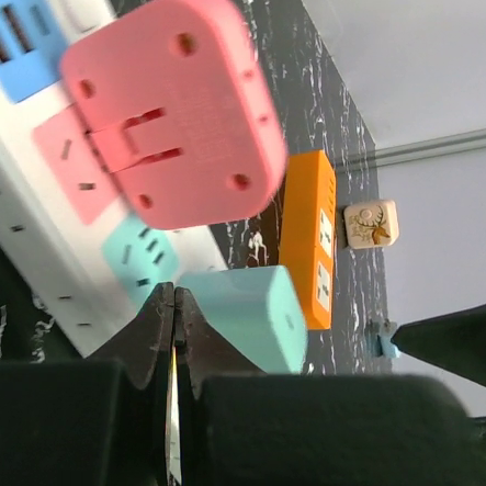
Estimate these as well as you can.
**Question:** Were the two exactly the same model, which would appear tinier in this gripper's view, the orange power strip or the pink block-shaped plug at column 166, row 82?
**Answer:** the orange power strip

**Question:** Suppose a sheet of paper hides the photo's right half. Would most of the pink block-shaped plug be hidden?
**Answer:** no

**Question:** Suppose the photo fades out column by column, beginning on the left. Is the pink block-shaped plug gone before the middle of the picture?
**Answer:** yes

**Question:** Suppose someone insists the pink block-shaped plug is not closer to the camera than the orange power strip. Are they wrong or right?
**Answer:** wrong

